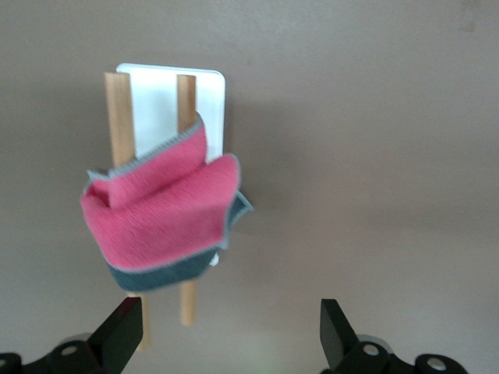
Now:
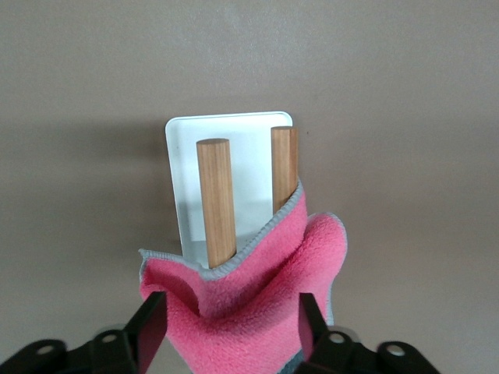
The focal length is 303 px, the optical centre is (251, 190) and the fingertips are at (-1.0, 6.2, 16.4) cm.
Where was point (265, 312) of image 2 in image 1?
[152, 208]
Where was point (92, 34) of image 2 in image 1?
out of view
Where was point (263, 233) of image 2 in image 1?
[158, 151]
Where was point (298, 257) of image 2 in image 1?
[190, 177]
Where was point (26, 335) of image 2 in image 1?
out of view
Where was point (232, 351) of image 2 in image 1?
[124, 231]
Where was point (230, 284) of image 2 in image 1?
[125, 182]
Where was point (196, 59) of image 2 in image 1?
[147, 16]
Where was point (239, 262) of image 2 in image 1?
[134, 166]
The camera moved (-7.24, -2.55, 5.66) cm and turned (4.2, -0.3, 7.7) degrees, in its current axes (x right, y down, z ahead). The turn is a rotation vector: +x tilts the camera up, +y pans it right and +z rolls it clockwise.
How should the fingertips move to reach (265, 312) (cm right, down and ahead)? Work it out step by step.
Match in image 1: (152, 208)
Lens distortion: small
Without the rotation = (152, 208) rotated by (-4.2, 0.3, -7.7) degrees = (158, 243)
Parallax in x = 158 - 265 = -107 px
Pixels from centre = 158 - 251 = -93 px
Depth = (focal length * move right - pixels from centre * move ahead) / parallax = (303 * (-7.24) - (-93) * 5.66) / (-107) = (-2193.72 - (-526.38)) / (-107) = -1667.34 / (-107) = 15.6 cm
Right of the camera = (x - centre x) * depth / focal length = (265 - 251) * 15.6 / 303 = 0.7 cm
Down from the camera = (y - centre y) * depth / focal length = (312 - 190) * 15.6 / 303 = 6.3 cm
Offset = (right, down, depth) - fingertips = (0.7, 6.3, 15.6) - (-1.0, 6.2, 16.4) = (1.7, 0.1, -0.8) cm
Would closing now pinch that exact spot? yes
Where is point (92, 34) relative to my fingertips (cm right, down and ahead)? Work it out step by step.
Match in image 1: out of view, so can't triangulate
Depth ≈ 21.9 cm
Right of the camera ≈ -11.7 cm
Down from the camera ≈ -11.4 cm
Offset = (right, down, depth) - fingertips = (-11.7, -11.4, 21.9) - (-1.0, 6.2, 16.4) = (-10.7, -17.6, 5.5) cm
Would closing now pinch that exact spot? no
